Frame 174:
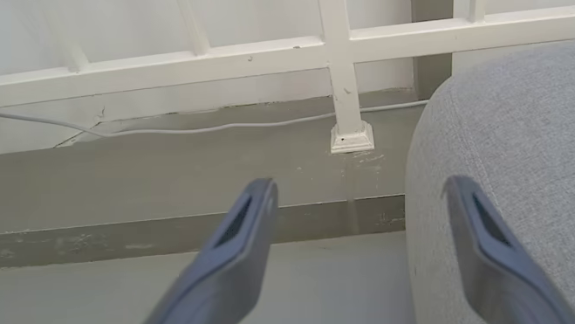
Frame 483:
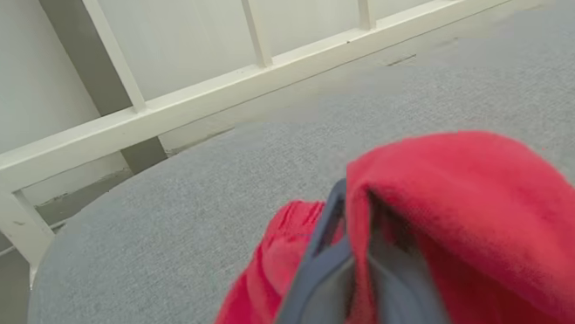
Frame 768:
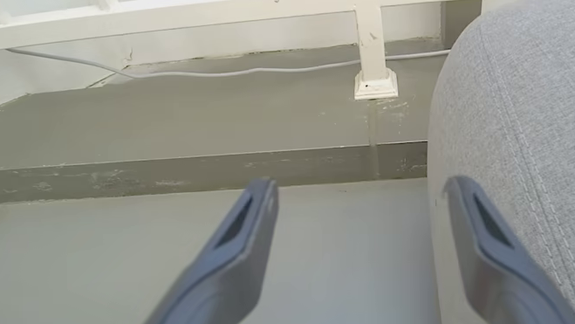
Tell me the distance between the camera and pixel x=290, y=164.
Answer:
about 65.6 cm
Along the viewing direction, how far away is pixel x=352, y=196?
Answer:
about 64.2 cm
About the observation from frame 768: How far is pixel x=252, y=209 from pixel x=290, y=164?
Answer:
about 55.9 cm
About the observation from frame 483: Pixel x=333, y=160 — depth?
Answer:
about 27.2 cm
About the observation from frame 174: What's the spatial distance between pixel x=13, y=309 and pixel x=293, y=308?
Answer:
about 42.6 cm
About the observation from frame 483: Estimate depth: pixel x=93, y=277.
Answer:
about 26.8 cm
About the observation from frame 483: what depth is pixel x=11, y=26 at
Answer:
about 70.8 cm
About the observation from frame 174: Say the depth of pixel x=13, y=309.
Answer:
about 67.8 cm
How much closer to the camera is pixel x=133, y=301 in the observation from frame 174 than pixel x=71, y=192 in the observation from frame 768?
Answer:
12.6 cm
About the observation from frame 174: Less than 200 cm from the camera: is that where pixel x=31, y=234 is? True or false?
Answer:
true
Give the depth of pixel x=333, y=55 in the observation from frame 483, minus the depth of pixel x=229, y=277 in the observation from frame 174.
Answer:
57.8 cm
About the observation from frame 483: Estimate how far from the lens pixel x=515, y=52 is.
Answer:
about 31.4 cm
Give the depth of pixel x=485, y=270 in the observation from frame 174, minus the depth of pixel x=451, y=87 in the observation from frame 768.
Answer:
-24.4 cm
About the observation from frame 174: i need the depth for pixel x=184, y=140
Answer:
about 83.5 cm
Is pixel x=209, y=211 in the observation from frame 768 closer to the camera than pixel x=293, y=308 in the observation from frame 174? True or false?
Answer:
false
